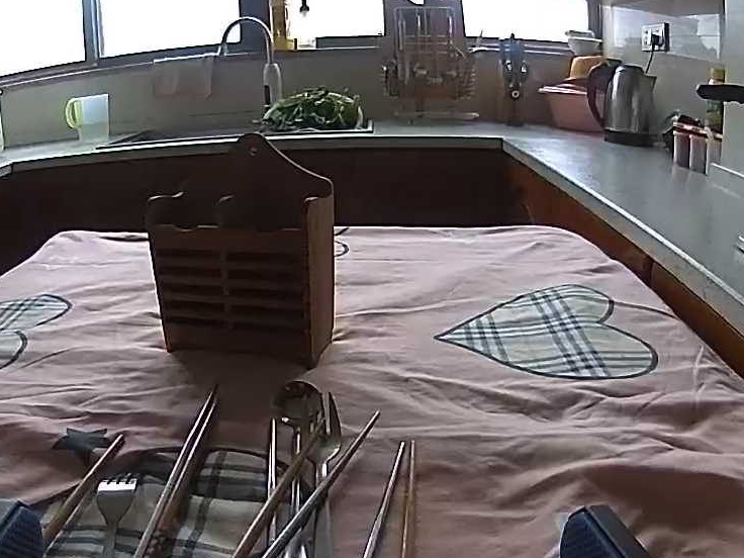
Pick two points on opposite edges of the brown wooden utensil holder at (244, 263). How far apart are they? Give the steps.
True size: about 19.2 cm
Edges: (240, 136), (240, 354)
Size in the image = 354 - 136 = 218 px
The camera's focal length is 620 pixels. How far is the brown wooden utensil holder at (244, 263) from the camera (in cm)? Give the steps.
Depth = focal length * true size / size in the image = 620 * 19.2 / 218 = 54.6 cm
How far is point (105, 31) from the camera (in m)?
2.25
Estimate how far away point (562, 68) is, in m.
1.87
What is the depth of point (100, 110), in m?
1.98
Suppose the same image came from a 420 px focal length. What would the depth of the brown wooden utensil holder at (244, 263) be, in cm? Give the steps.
Depth = focal length * true size / size in the image = 420 * 19.2 / 218 = 37.0 cm
